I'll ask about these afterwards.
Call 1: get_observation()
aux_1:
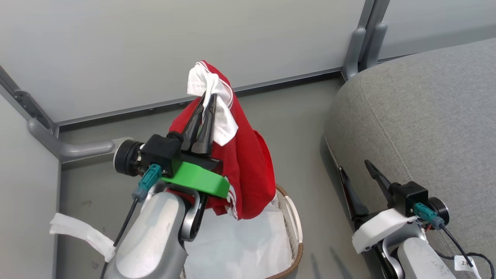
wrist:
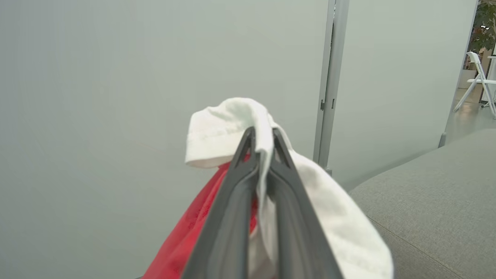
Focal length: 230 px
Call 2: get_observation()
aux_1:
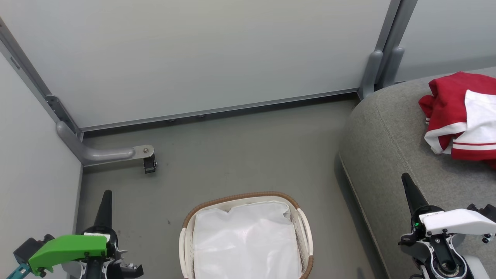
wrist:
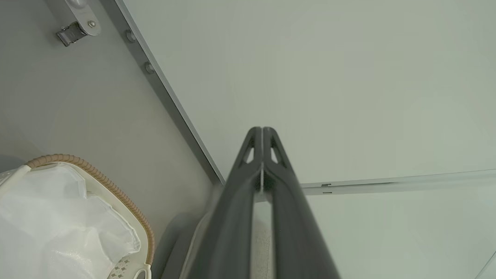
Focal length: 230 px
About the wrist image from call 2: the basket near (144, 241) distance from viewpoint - 47 cm.
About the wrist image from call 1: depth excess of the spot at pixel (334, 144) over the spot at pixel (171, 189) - 26 cm.
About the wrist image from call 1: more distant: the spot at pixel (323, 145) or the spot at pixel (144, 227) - The spot at pixel (323, 145).
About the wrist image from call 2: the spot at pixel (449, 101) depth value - 54 cm.
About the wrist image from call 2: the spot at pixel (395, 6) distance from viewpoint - 43 cm.
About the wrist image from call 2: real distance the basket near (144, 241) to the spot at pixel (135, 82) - 43 cm.
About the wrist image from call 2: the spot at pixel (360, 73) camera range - 54 cm.
